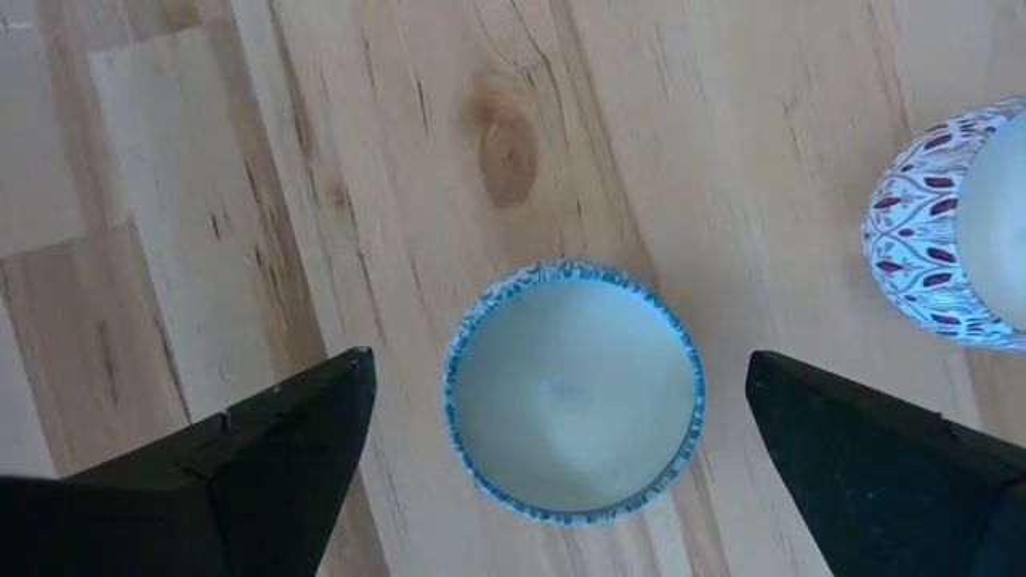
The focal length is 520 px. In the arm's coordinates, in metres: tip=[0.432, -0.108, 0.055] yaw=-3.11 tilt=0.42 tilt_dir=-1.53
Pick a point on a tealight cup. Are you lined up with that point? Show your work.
Tealight cup: pixel (573, 390)
Where the gripper would land: (559, 377)
Offset right in the image ≈ 0.003 m
Offset up in the image ≈ -0.003 m
Image right, in the arm's axes = (cos(yaw), sin(yaw)) = (cos(-3.11), sin(-3.11)) = (-1.000, -0.032)
Image up, in the arm's axes = (-sin(yaw), cos(yaw)) = (0.032, -1.000)
Move = offset right · image right + offset up · image up = 0.003 · (-1.000, -0.032) + (-0.003) · (0.032, -1.000) = (-0.003, 0.003) m
Goal = tip + move = (0.432, -0.108) + (-0.003, 0.003) = (0.429, -0.105) m
Length of the move = √((-0.003)² + 0.003²) = 0.004 m
Lined up (within 0.02 m)? 0.004 < 0.02, so yes
